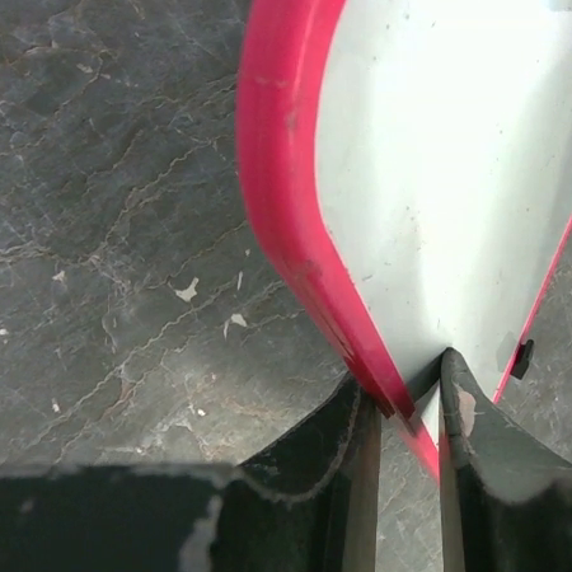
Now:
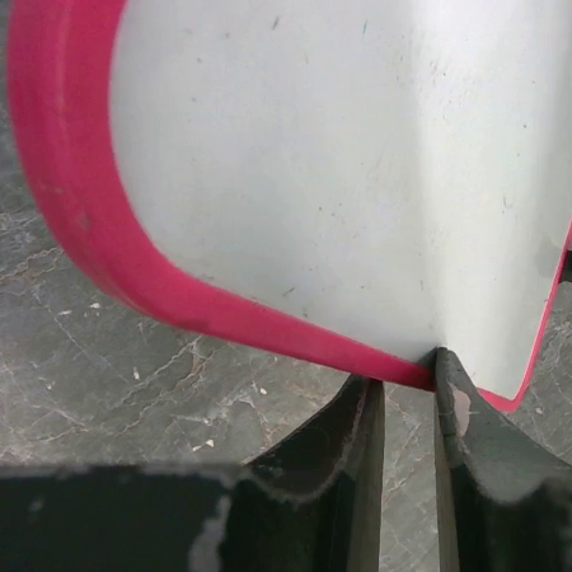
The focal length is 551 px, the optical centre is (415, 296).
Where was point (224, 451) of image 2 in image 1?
hidden
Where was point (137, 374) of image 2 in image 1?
[57, 406]
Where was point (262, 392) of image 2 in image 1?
[200, 413]
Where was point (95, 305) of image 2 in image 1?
[2, 332]
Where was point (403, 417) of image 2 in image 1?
hidden
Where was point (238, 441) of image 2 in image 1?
hidden
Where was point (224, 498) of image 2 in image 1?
on the gripper
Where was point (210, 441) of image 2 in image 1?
hidden
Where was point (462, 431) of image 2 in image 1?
on the gripper
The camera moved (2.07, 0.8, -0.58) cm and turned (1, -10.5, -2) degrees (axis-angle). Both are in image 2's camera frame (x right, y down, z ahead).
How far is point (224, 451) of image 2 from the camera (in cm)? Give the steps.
Match in image 1: hidden, so can't triangulate
Estimated depth ≈ 24.4 cm
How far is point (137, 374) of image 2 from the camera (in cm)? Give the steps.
Match in image 1: (57, 406)
Lens distortion: small
Without the rotation = (57, 406) rotated by (-1, 10.5, 2) degrees = (182, 396)
Disparity in x = 182 - 137 = 45 px
Pixels from centre = 182 - 415 = -233 px
Depth = (focal length × move right - pixels from centre × move ahead) / disparity = (551 × 2.07 - (-233) × (-0.58)) / 45 = (1140.57 - 135.14) / 45 = 1005.43 / 45 = 22.3 cm
